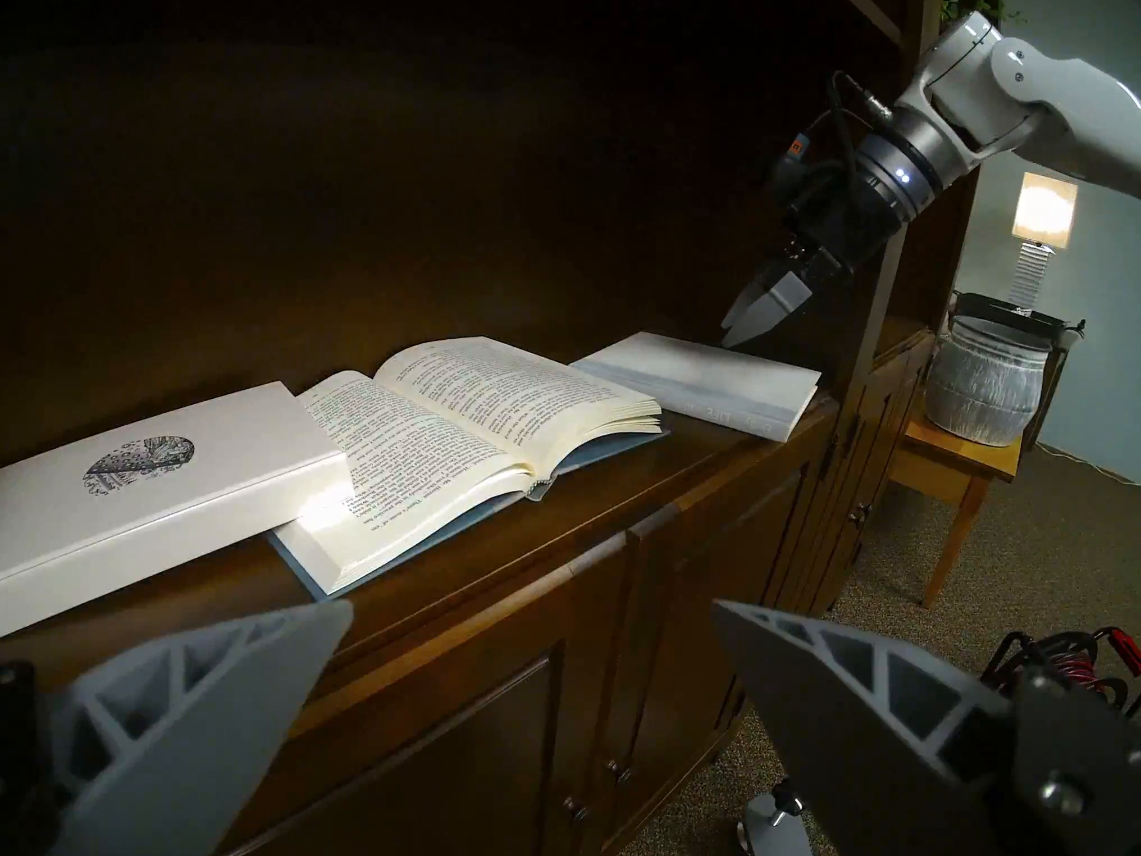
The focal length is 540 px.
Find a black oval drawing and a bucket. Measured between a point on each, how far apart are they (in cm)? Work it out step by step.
Black oval drawing: pixel (148, 457), depth ≈ 34.0 cm
Bucket: pixel (986, 379), depth ≈ 117.4 cm
Gap across the image ≈ 137.2 cm
Depth gap = 117.4 − 34.0 = 83.4 cm
Distance = √(gap across the image² + depth gap²) = √(137.2² + 83.4²) = 160.6 cm
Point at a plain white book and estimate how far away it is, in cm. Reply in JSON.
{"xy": [83, 519], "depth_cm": 28.0}
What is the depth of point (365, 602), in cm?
29.7
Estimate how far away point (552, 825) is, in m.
0.52
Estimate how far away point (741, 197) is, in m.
0.68
